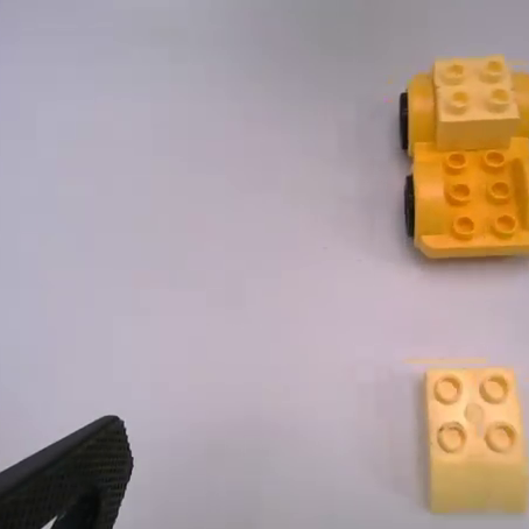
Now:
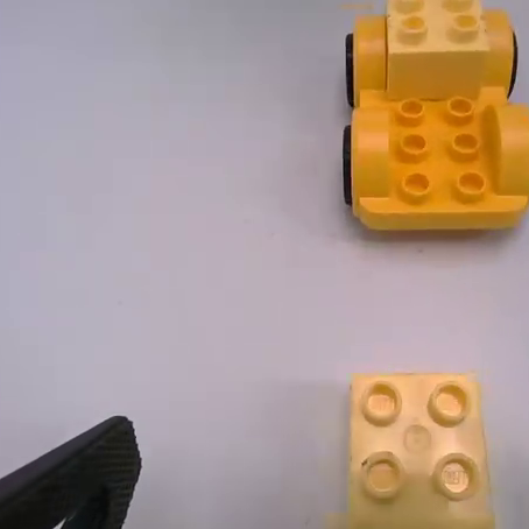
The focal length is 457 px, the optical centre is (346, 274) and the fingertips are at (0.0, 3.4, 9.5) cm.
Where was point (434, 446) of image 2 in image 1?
[486, 417]
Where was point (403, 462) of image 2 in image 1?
[466, 428]
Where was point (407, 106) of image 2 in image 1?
[453, 158]
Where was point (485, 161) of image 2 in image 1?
[515, 204]
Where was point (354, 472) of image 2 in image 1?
[433, 435]
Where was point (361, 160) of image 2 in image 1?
[423, 206]
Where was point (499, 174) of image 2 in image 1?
[526, 215]
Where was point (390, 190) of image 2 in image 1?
[445, 229]
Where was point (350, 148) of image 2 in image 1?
[413, 197]
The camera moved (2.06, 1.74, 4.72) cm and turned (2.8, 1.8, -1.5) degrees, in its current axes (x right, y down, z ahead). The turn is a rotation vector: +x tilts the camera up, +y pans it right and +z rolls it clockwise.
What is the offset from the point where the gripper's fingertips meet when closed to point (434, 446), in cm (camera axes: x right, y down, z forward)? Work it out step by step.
Match in image 1: (486, 417)
Lens distortion: small
With the camera's turn undone = (486, 417) rotated by (-2.8, -1.8, 1.5) degrees = (469, 444)
Disparity in x = 469 - 434 = 35 px
Pixels from centre = 469 - 346 = 123 px
Depth = (focal length · move right - pixels from centre · move ahead) / disparity = (457 · 2.06 - 123 · 4.72) / 35 = (941.42 - 580.56) / 35 = 360.86 / 35 = 10.3 cm
Right of the camera = (x - centre x) · depth / focal length = (434 - 346) · 10.3 / 457 = 2.0 cm
Down from the camera = (y - centre y) · depth / focal length = (446 - 274) · 10.3 / 457 = 3.9 cm
Offset = (right, down, depth) - fingertips = (2.0, 3.9, 10.3) - (0.0, 3.4, 9.5) = (2.0, 0.5, 0.8) cm
Would closing now pinch that exact spot? maybe
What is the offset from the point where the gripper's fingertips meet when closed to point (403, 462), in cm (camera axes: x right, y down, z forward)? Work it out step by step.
Match in image 1: (466, 428)
Lens distortion: small
With the camera's turn undone = (466, 428) rotated by (-2.8, -1.8, 1.5) degrees = (448, 455)
Disparity in x = 448 - 403 = 45 px
Pixels from centre = 448 - 346 = 102 px
Depth = (focal length · move right - pixels from centre · move ahead) / disparity = (457 · 2.06 - 102 · 4.72) / 45 = (941.42 - 481.44) / 45 = 459.98 / 45 = 10.2 cm
Right of the camera = (x - centre x) · depth / focal length = (403 - 346) · 10.2 / 457 = 1.3 cm
Down from the camera = (y - centre y) · depth / focal length = (462 - 274) · 10.2 / 457 = 4.2 cm
Offset = (right, down, depth) - fingertips = (1.3, 4.2, 10.2) - (0.0, 3.4, 9.5) = (1.3, 0.8, 0.7) cm
Would closing now pinch that exact spot? maybe
